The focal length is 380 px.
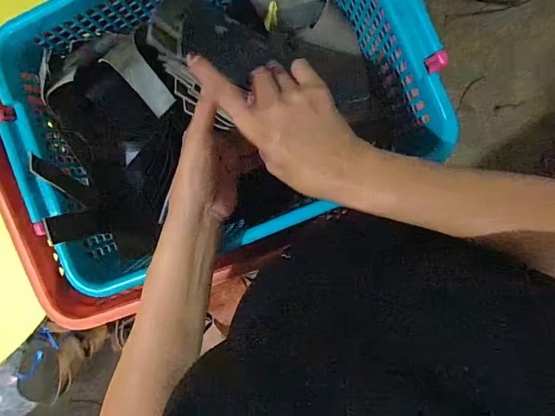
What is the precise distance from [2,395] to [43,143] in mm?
1291

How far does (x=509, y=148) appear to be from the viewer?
1333 mm

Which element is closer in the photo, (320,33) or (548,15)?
(320,33)

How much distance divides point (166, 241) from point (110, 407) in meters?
0.142

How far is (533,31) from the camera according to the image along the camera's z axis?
1278 mm

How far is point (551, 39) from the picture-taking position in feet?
4.219

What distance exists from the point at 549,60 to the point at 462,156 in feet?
1.350

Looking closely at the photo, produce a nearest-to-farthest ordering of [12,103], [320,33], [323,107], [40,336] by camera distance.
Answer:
[323,107]
[12,103]
[320,33]
[40,336]

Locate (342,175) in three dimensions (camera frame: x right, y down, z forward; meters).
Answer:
(0.049, -0.027, 0.298)

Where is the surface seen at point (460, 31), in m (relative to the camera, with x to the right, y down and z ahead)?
(0.618, -0.607, 1.288)

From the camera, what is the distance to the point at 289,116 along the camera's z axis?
283mm

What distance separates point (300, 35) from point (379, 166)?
0.261m

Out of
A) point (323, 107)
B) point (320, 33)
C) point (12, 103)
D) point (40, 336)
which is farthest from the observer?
point (40, 336)

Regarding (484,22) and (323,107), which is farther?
(484,22)

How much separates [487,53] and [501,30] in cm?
7.9

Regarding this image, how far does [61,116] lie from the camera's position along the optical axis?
43.0 cm

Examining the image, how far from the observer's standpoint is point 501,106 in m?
1.311

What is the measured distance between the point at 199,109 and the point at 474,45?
4.323 feet

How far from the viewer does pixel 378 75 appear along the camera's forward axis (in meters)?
0.459

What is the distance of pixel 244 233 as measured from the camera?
376mm

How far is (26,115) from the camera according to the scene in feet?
1.302

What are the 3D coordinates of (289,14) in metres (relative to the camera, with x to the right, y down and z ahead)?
(0.015, -0.255, 0.477)

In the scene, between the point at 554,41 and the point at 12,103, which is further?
the point at 554,41
